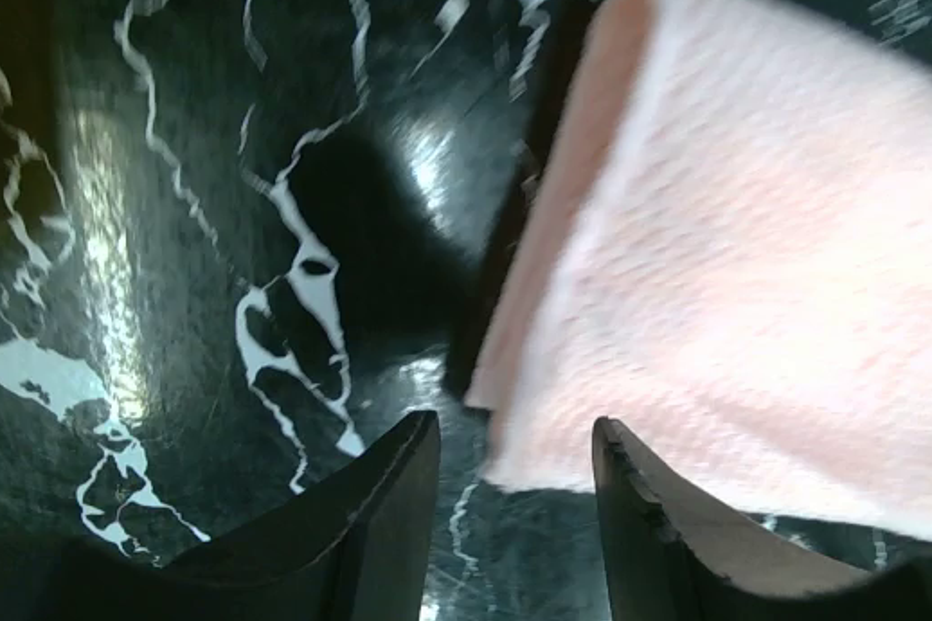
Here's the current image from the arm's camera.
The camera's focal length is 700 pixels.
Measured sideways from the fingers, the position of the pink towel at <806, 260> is 75 millimetres to the right.
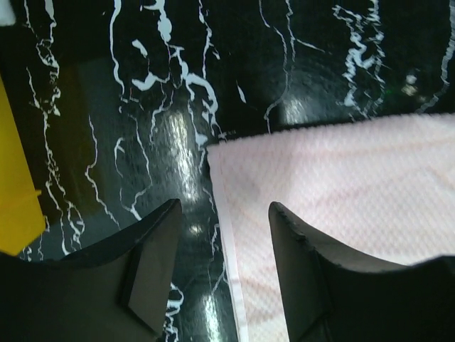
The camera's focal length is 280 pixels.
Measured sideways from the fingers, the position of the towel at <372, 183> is 95 millimetres to the right.
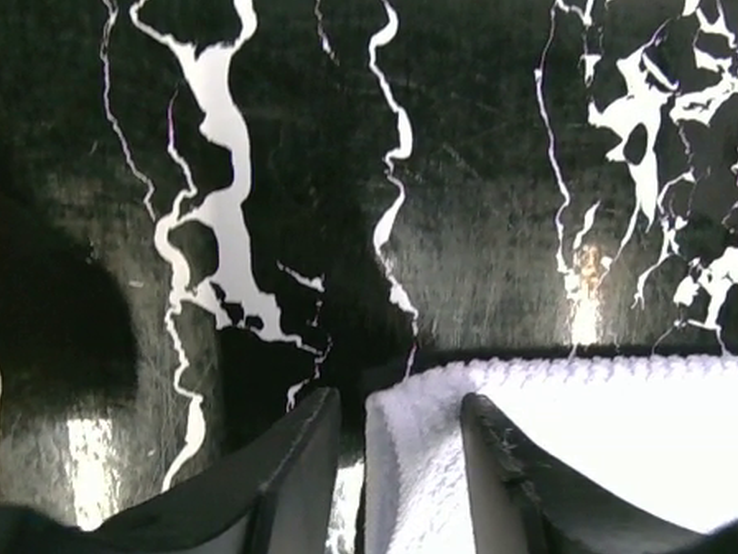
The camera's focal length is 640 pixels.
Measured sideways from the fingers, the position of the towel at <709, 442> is 86 millimetres to the right.
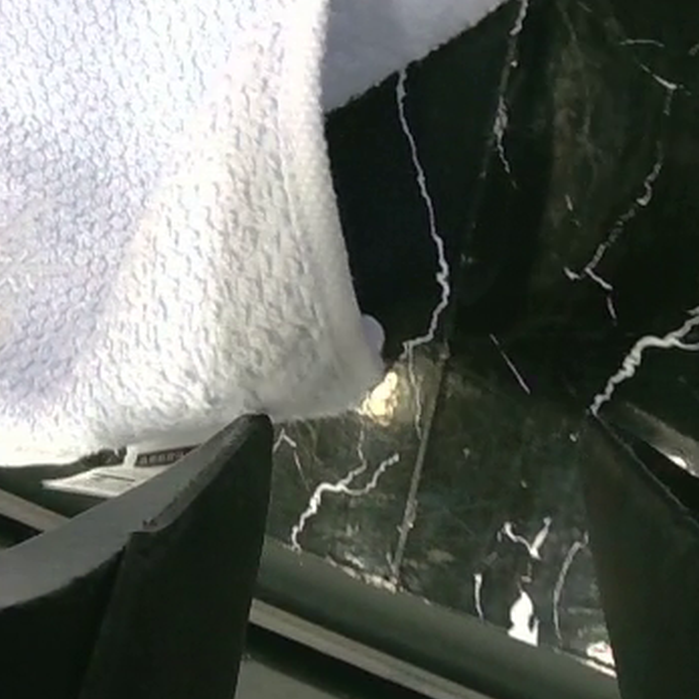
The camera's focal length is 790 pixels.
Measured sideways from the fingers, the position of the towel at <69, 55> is 82 millimetres to the left.
